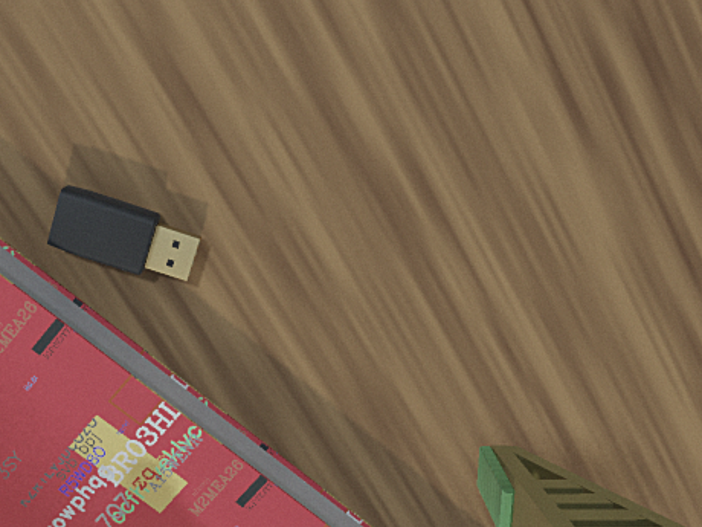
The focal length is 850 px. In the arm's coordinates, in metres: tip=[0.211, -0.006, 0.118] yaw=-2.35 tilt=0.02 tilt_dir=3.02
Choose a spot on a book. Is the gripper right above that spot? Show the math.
Book: at (77, 500)
Where the gripper would land: (252, 326)
Gap right in the picture ≈ -0.047 m
Gap up in the picture ≈ -0.042 m
Picture right, in the arm's axes = (cos(yaw), sin(yaw)) = (cos(-2.35), sin(-2.35)) = (-0.703, -0.711)
Picture up, in the arm's axes = (-sin(yaw), cos(yaw)) = (0.711, -0.703)
Move = gap right × picture right + gap up × picture up = -0.047 × (-0.703, -0.711) + (-0.042) × (0.711, -0.703) = (0.003, 0.063) m
Goal = tip + move = (0.211, -0.006) + (0.003, 0.063) = (0.214, 0.057) m
Length of the move = √(0.003² + 0.063²) = 0.063 m
Lined up (within 0.02 m)? 0.063 ≥ 0.02, so no
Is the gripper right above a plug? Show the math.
Plug: at (121, 234)
Where the gripper would land: (252, 326)
Gap right in the picture ≈ -0.033 m
Gap up in the picture ≈ 0.028 m
Picture right, in the arm's axes = (cos(yaw), sin(yaw)) = (cos(-2.35), sin(-2.35)) = (-0.703, -0.711)
Picture up, in the arm's axes = (-sin(yaw), cos(yaw)) = (0.711, -0.703)
Move = gap right × picture right + gap up × picture up = -0.033 × (-0.703, -0.711) + 0.028 × (0.711, -0.703) = (0.043, 0.004) m
Goal = tip + move = (0.211, -0.006) + (0.043, 0.004) = (0.254, -0.002) m
Length of the move = √(0.043² + 0.004²) = 0.043 m
Lined up (within 0.02 m)? 0.043 ≥ 0.02, so no
